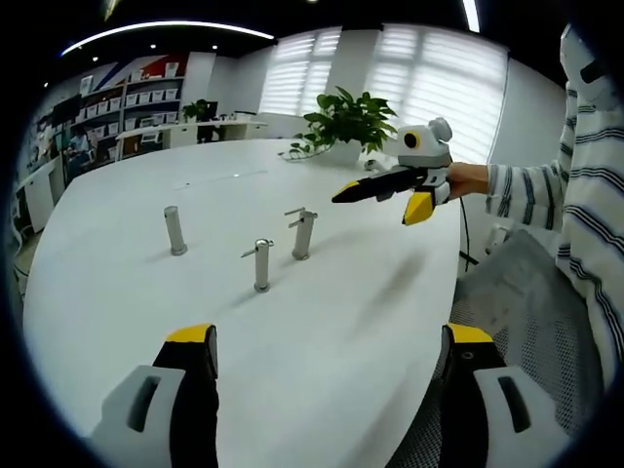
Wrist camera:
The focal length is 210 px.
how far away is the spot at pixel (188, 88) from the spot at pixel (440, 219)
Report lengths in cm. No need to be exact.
542
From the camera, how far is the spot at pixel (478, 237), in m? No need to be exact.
1.93
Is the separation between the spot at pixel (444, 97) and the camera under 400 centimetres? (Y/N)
Y
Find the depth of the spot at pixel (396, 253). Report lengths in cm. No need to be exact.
35
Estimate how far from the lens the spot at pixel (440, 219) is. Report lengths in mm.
583
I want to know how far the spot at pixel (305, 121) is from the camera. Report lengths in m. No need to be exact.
2.91
